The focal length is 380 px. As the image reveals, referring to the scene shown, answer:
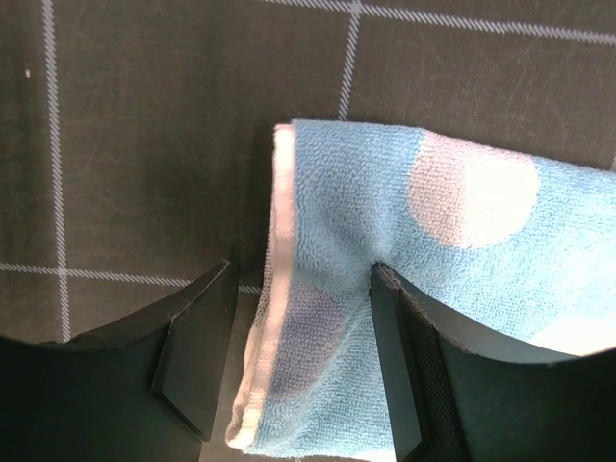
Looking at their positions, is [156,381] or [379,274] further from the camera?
[379,274]

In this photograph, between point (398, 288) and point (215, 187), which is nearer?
point (398, 288)

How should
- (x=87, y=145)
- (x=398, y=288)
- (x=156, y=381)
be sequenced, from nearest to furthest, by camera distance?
(x=156, y=381) → (x=398, y=288) → (x=87, y=145)

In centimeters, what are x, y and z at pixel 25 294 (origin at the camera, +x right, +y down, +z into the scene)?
(-11.6, 2.6, 15.3)

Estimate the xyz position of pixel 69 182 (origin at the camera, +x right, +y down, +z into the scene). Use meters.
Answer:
(-0.091, -0.018, 0.142)

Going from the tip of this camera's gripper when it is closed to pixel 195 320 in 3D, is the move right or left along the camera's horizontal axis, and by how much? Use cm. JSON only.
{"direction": "left", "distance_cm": 2.6}

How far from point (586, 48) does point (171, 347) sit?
16.7 cm

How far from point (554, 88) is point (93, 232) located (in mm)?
183

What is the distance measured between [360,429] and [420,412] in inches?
2.87

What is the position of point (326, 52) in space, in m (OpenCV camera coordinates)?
(0.006, -0.063, 0.133)

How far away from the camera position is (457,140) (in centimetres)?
13.9

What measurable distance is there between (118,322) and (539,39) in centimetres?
16.2

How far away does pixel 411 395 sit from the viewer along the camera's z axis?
94 mm

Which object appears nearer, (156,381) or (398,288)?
(156,381)

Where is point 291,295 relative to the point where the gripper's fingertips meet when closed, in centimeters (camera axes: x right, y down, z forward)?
(-0.4, 0.5, -1.4)

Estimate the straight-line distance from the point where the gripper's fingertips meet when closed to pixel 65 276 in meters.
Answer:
0.096

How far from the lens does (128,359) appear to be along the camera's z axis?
62 millimetres

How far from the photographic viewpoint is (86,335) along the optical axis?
7.7cm

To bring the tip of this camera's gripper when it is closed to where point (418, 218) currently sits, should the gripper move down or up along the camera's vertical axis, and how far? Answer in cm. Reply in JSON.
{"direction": "up", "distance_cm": 2.2}

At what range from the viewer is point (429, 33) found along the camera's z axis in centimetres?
13.2

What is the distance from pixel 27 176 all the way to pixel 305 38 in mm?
116

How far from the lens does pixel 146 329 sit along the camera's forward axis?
0.080m

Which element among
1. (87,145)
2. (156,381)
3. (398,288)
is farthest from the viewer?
(87,145)

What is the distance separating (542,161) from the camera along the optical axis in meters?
0.139

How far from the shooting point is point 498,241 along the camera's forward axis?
0.452 ft

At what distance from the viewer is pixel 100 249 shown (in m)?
0.149
